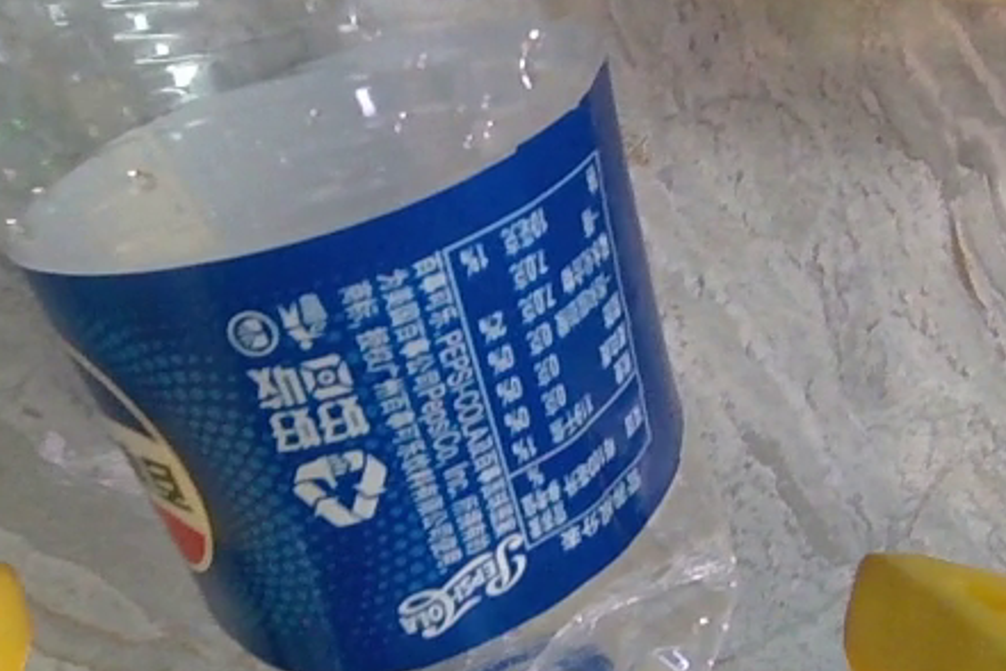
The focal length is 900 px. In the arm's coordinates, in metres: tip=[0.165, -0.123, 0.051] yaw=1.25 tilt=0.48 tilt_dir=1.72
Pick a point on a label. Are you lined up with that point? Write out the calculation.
Label: pixel (395, 425)
Spot straight below the gripper: (311, 456)
Offset right in the picture ≈ -0.009 m, ignoring height (the point only appears right of the landing spot because of the viewpoint)
Offset up in the picture ≈ 0.028 m
Picture right, in the arm's axes = (cos(yaw), sin(yaw)) = (cos(1.25), sin(1.25)) = (0.315, 0.949)
Picture up, in the arm's axes = (-sin(yaw), cos(yaw)) = (-0.949, 0.315)
Move = offset right * picture right + offset up * picture up = -0.009 * (0.315, 0.949) + 0.028 * (-0.949, 0.315) = (-0.029, 0.000) m
Target = tip + move = (0.165, -0.123) + (-0.029, 0.000) = (0.136, -0.123) m
Distance to move = sqrt((-0.029)^2 + 0.000^2) = 0.029 m
Lined up (within 0.02 m)? 0.029 >= 0.02, so no
